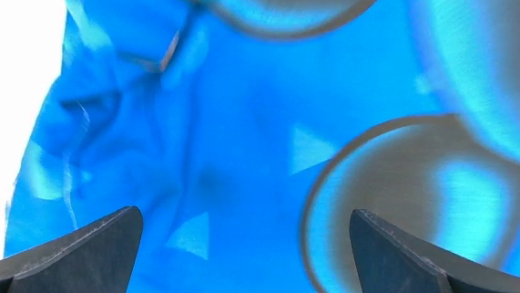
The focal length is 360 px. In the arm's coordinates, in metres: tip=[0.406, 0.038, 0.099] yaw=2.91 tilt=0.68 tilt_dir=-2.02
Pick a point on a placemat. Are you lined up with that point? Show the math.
Placemat: pixel (245, 132)
Going straight down, the gripper lands at: (228, 175)
Gap right in the picture: about 0.010 m
Gap up in the picture: about 0.027 m
Picture right, in the arm's axes = (cos(yaw), sin(yaw)) = (cos(2.91), sin(2.91)) = (-0.973, 0.230)
Picture up, in the arm's axes = (-sin(yaw), cos(yaw)) = (-0.230, -0.973)
Move = gap right * picture right + gap up * picture up = 0.010 * (-0.973, 0.230) + 0.027 * (-0.230, -0.973) = (-0.016, -0.024) m
Target = tip + move = (0.406, 0.038) + (-0.016, -0.024) = (0.390, 0.014) m
Length of the move = sqrt((-0.016)^2 + (-0.024)^2) = 0.029 m
Lined up (within 0.02 m)? 0.029 >= 0.02, so no
